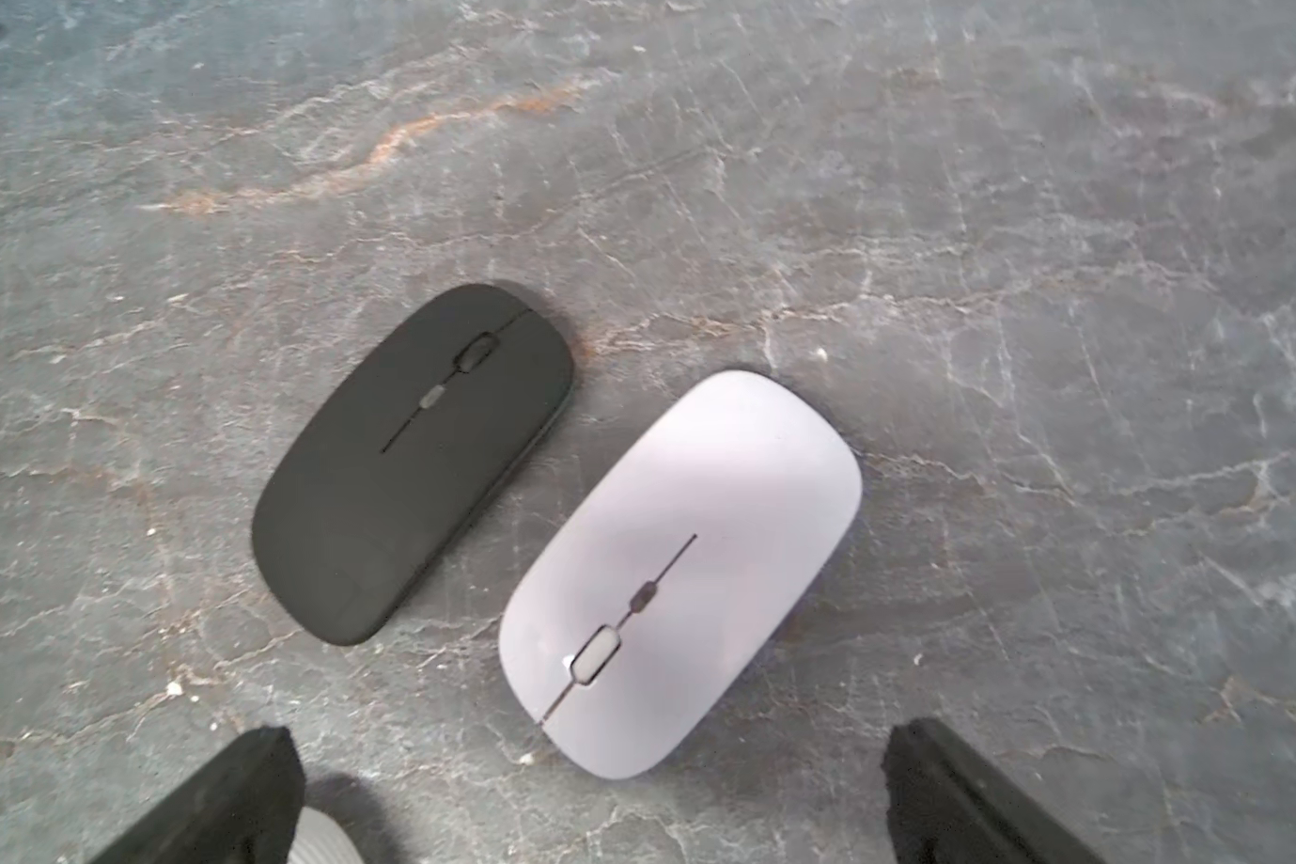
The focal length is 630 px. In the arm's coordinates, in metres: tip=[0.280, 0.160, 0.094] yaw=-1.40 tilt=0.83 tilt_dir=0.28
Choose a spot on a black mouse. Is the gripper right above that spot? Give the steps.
Black mouse: pixel (420, 432)
Spot straight below the gripper: (627, 737)
Offset right in the image: about -0.058 m
Offset up in the image: about 0.074 m
Image right, in the arm's axes = (cos(yaw), sin(yaw)) = (cos(-1.40), sin(-1.40)) = (0.170, -0.985)
Image up, in the arm's axes = (-sin(yaw), cos(yaw)) = (0.985, 0.170)
Move = offset right * image right + offset up * image up = -0.058 * (0.170, -0.985) + 0.074 * (0.985, 0.170) = (0.063, 0.070) m
New position = tip + move = (0.280, 0.160) + (0.063, 0.070) = (0.343, 0.230) m
Distance to move = sqrt(0.063^2 + 0.070^2) = 0.094 m
Lined up (within 0.02 m)? 0.094 >= 0.02, so no
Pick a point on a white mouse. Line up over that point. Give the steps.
White mouse: pixel (658, 589)
Spot straight below the gripper: (627, 737)
Offset right in the image: about 0.009 m
Offset up in the image: about 0.033 m
Image right, in the arm's axes = (cos(yaw), sin(yaw)) = (cos(-1.40), sin(-1.40)) = (0.170, -0.985)
Image up, in the arm's axes = (-sin(yaw), cos(yaw)) = (0.985, 0.170)
Move = offset right * image right + offset up * image up = 0.009 * (0.170, -0.985) + 0.033 * (0.985, 0.170) = (0.034, -0.003) m
New position = tip + move = (0.280, 0.160) + (0.034, -0.003) = (0.314, 0.157) m
Distance to move = sqrt(0.034^2 + (-0.003)^2) = 0.034 m
Lined up before the move (within 0.02 m)? 0.034 >= 0.02, so no
